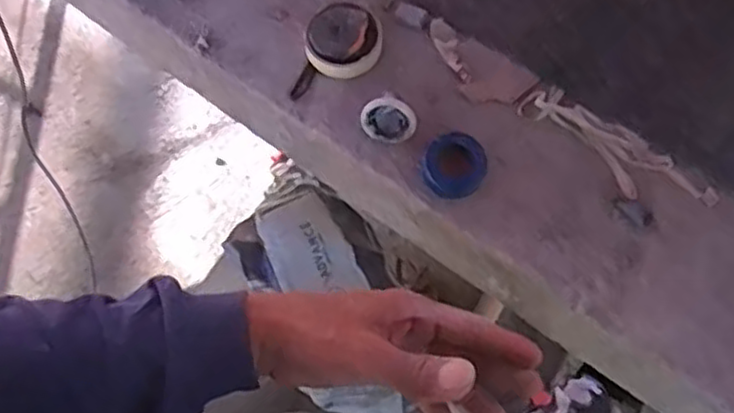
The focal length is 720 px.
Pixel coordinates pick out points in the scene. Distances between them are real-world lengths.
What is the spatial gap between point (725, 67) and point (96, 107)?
1.282m

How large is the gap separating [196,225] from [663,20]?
1.033 metres

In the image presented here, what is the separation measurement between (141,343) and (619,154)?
525 millimetres

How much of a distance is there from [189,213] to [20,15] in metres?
0.618

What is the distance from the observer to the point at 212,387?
45.7 cm

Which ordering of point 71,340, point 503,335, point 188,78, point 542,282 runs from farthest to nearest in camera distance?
point 188,78
point 542,282
point 503,335
point 71,340

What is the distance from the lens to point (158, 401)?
0.444 metres

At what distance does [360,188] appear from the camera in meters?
0.796

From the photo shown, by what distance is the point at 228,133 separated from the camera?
5.085 ft

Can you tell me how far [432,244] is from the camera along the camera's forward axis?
2.565 ft

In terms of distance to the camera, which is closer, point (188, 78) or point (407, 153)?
point (407, 153)

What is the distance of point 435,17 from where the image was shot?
768mm

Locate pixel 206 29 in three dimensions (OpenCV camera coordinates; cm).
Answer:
(-17.3, -19.0, 77.2)

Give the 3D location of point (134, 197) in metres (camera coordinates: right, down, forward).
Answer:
(-0.489, -0.019, 1.513)

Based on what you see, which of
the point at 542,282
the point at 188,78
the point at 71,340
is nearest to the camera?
the point at 71,340

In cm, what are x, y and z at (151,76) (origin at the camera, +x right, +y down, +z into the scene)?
(-46.9, -28.3, 156.3)

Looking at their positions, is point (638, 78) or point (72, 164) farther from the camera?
point (72, 164)

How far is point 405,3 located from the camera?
2.552 ft

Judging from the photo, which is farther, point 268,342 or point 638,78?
point 638,78

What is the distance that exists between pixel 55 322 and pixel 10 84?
133.1 centimetres

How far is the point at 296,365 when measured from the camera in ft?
1.478

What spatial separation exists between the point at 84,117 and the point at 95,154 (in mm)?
96

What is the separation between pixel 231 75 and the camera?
775 millimetres
